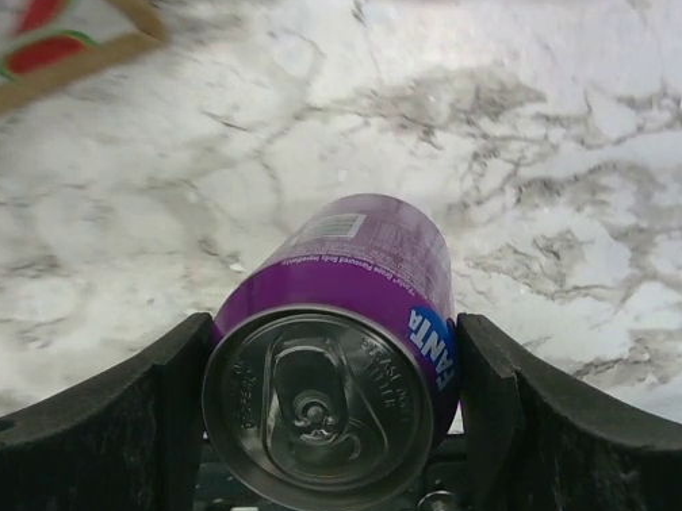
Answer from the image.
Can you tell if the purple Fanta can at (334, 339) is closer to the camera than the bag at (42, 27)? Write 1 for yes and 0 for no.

1

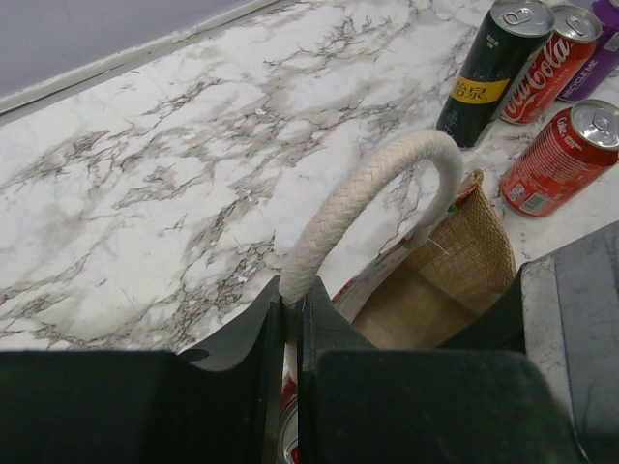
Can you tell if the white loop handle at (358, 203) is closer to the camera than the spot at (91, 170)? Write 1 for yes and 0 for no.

1

